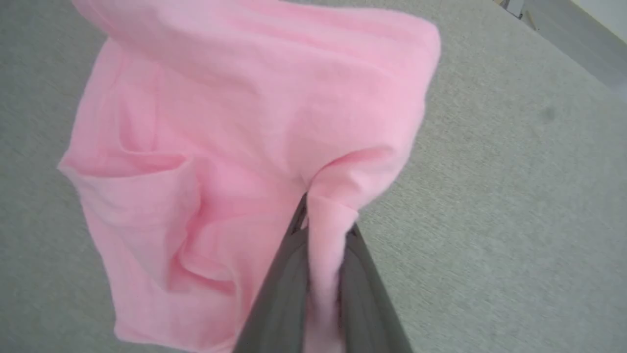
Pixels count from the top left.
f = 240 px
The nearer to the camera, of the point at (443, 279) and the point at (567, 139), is the point at (443, 279).
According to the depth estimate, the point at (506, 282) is 16.1 centimetres from the camera.
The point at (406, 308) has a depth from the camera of 15.0 centimetres.
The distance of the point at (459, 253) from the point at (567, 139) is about 14.6 centimetres.
